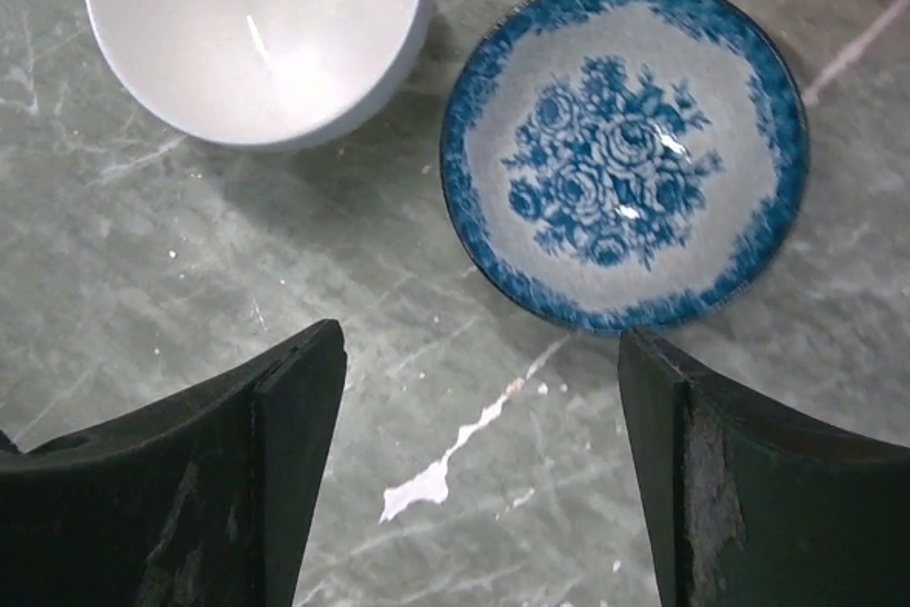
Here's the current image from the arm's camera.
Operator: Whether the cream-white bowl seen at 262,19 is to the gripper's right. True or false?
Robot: false
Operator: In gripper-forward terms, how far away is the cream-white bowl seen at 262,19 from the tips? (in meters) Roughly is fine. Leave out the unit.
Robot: 0.16
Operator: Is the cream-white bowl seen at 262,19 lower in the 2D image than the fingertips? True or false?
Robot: false
